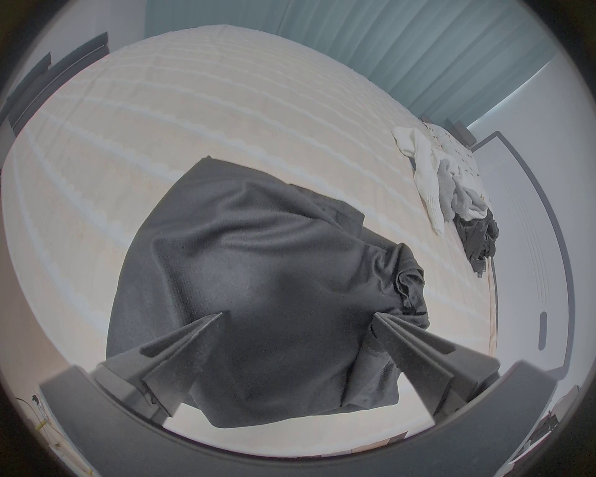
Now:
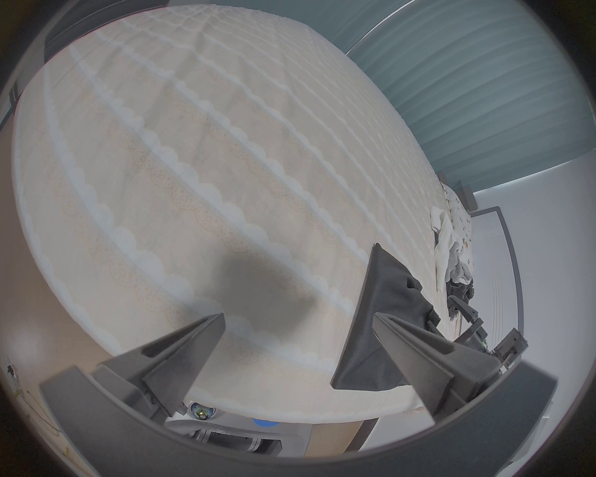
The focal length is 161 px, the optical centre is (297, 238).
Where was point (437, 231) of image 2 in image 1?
[411, 154]
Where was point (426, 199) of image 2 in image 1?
[387, 124]
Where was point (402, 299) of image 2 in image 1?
[257, 228]
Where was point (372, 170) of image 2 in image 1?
[238, 96]
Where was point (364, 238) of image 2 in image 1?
[185, 158]
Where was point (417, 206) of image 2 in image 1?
[359, 125]
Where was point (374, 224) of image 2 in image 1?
[218, 140]
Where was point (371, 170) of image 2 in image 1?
[236, 96]
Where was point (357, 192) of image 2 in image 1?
[191, 119]
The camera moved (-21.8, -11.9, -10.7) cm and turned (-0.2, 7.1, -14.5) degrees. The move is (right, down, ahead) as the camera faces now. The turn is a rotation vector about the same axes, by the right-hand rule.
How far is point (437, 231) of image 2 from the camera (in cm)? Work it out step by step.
Same point in image 1: (411, 154)
Lens distortion: too large to triangulate
Depth by eye ≈ 48.7 cm
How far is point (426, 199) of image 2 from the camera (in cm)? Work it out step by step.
Same point in image 1: (387, 124)
Lens distortion: too large to triangulate
Depth by eye ≈ 53.5 cm
